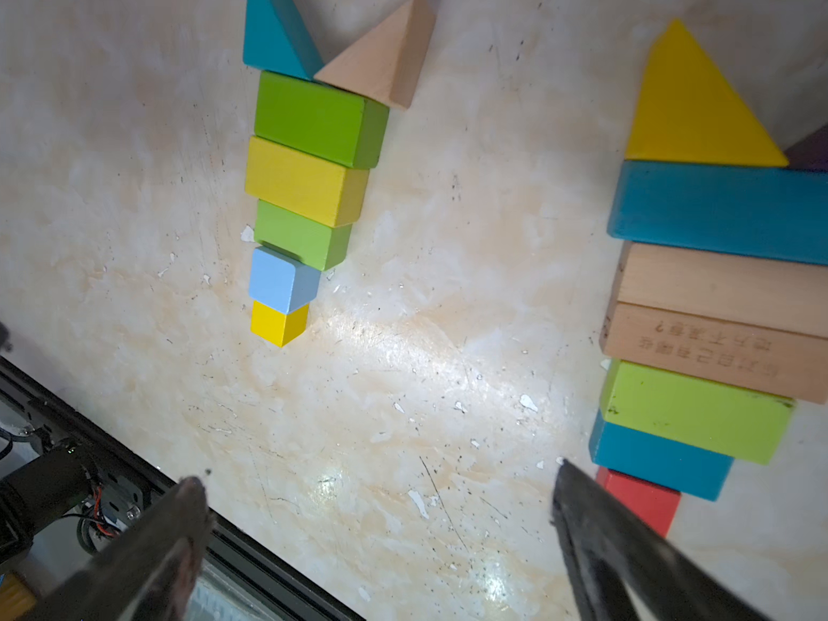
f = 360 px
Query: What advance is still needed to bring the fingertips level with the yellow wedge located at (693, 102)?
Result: 7.3 centimeters
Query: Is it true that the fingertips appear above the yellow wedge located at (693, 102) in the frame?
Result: No
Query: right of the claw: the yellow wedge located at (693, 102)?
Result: Yes
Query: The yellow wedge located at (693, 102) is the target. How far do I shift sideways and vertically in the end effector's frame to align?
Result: 10.4 centimeters right, 8.7 centimeters up
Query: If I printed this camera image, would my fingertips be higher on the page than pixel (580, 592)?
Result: Yes
